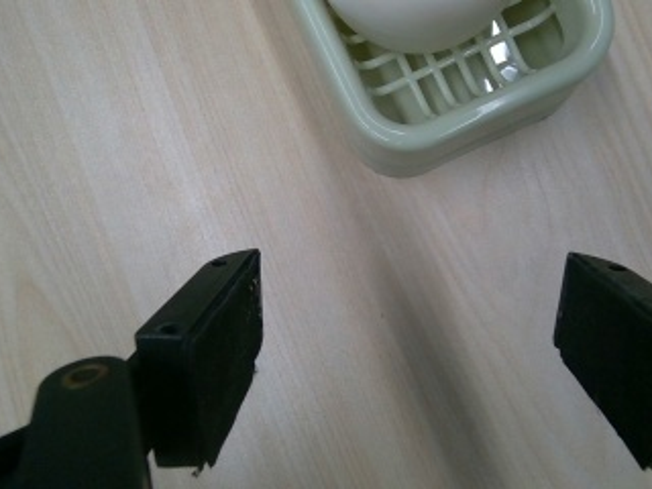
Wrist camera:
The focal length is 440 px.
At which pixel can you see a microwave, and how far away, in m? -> I don't see the microwave anywhere in the frame.
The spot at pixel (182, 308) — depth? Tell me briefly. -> About 0.074m.
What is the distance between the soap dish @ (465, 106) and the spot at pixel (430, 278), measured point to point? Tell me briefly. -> Around 0.061m.
